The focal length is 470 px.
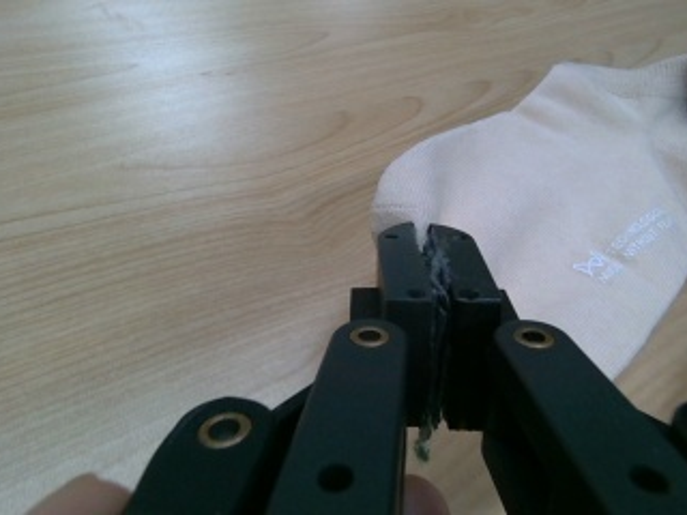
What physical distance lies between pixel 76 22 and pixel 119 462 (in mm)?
197

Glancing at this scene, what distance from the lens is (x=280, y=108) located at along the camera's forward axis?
209 millimetres

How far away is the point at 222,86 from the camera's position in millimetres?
210

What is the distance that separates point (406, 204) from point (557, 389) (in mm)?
60

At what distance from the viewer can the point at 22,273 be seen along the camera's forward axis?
14.4 cm

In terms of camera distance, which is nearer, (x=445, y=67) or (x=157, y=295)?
(x=157, y=295)

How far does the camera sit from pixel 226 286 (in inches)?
6.01

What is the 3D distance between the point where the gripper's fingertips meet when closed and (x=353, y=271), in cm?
5.5

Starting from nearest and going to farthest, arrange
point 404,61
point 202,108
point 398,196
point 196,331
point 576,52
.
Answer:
1. point 398,196
2. point 196,331
3. point 202,108
4. point 404,61
5. point 576,52

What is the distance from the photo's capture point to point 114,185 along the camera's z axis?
6.62 inches

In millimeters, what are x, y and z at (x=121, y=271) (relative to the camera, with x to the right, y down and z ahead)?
(-69, 4, 149)

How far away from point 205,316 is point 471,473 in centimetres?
9.2

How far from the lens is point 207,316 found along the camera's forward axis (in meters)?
0.15

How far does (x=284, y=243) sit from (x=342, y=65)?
0.388ft

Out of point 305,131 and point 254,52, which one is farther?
point 254,52

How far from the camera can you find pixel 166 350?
0.14 m

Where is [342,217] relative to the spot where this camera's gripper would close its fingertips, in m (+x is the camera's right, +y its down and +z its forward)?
(-0.018, -0.022, 0.067)

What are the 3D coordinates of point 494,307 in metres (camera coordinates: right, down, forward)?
(0.026, 0.009, 0.079)

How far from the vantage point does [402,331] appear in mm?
75

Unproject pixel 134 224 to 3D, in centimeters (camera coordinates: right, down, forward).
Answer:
(-7.0, -1.1, 16.0)

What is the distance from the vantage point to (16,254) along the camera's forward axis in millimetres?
147

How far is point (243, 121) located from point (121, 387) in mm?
118

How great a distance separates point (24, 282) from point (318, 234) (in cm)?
9.1

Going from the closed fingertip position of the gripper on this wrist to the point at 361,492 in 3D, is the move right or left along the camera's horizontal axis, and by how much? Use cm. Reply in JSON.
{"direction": "left", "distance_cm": 1.6}

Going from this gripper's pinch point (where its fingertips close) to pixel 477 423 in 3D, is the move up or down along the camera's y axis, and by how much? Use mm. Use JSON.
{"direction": "down", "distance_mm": 24}

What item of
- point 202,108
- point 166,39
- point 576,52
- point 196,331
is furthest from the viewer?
point 576,52

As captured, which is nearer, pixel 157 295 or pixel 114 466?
pixel 114 466
